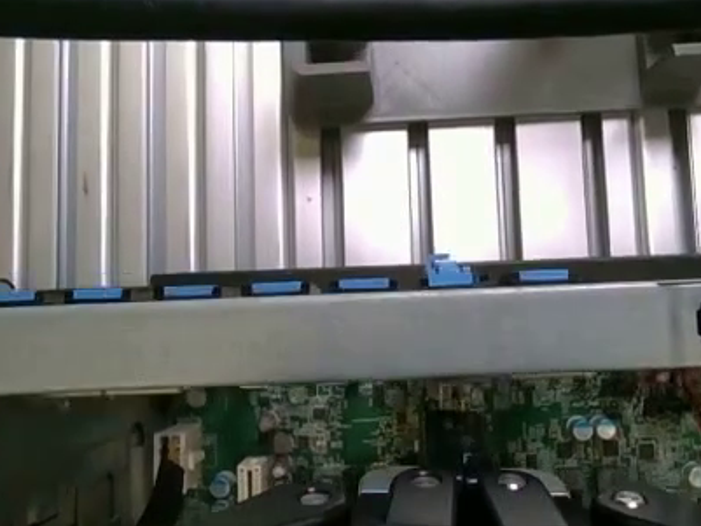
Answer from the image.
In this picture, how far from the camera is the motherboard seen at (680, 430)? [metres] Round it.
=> About 0.27 m
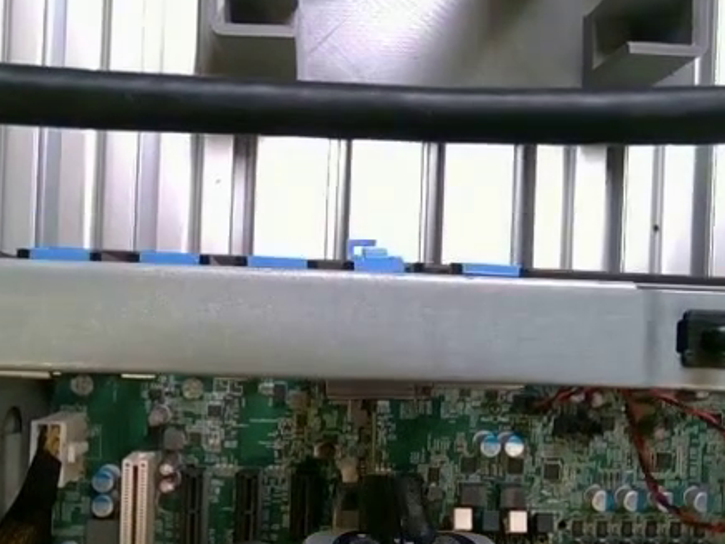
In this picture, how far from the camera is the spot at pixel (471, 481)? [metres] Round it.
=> About 0.25 m
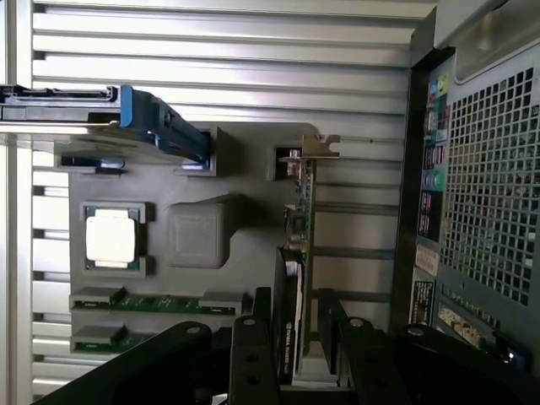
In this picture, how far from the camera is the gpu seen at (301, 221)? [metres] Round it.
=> About 0.22 m
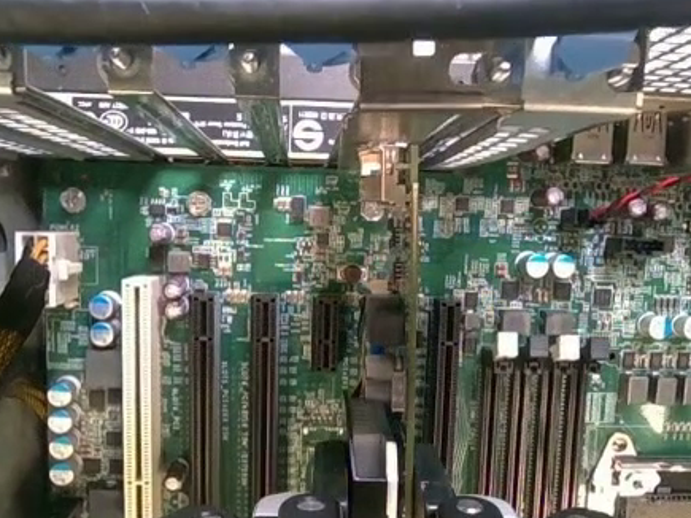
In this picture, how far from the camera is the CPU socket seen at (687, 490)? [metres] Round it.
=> About 0.23 m
